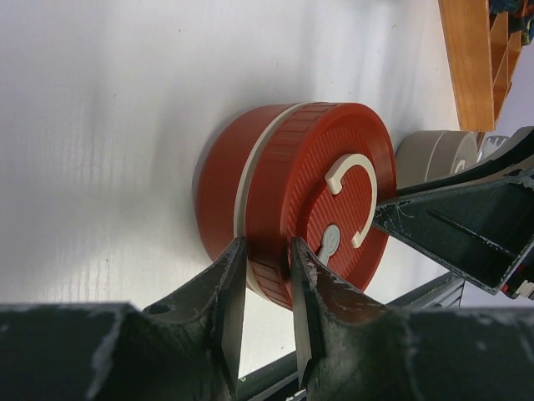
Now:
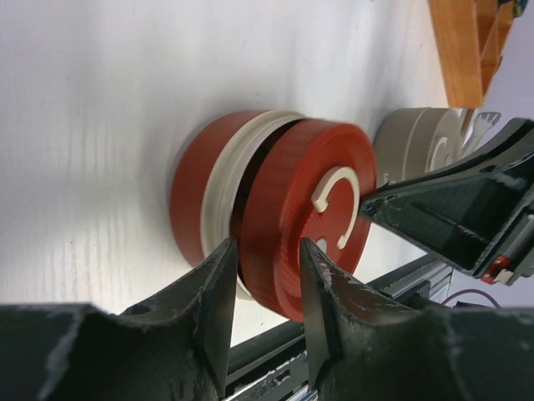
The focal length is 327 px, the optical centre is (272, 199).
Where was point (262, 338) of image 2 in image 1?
[281, 363]
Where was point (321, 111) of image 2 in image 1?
hidden
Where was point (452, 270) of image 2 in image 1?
[462, 292]
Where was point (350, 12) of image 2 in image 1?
[374, 37]
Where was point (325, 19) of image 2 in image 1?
[352, 43]
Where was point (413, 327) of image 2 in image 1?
on the gripper
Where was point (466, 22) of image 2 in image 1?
[481, 49]
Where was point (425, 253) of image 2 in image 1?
[438, 275]
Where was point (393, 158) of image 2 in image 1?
[412, 180]
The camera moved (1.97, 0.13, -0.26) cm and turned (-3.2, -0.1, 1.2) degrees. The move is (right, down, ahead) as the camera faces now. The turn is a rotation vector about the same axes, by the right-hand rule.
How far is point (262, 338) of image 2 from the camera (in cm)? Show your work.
Match in image 1: (281, 363)
Lens distortion: small
Without the rotation = (281, 363) rotated by (3.2, 0.1, -1.2) degrees = (284, 341)
Parallax in x = 284 - 262 = 22 px
Pixels from centre = 284 - 272 = 12 px
Depth = (focal length · move right - pixels from centre · move ahead) / parallax = (327 · 1.97 - 12 · (-0.26)) / 22 = (644.19 - (-3.12)) / 22 = 647.31 / 22 = 29.4 cm
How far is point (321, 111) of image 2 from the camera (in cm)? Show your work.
Match in image 1: hidden, so can't triangulate
Depth by eye ≈ 27.9 cm
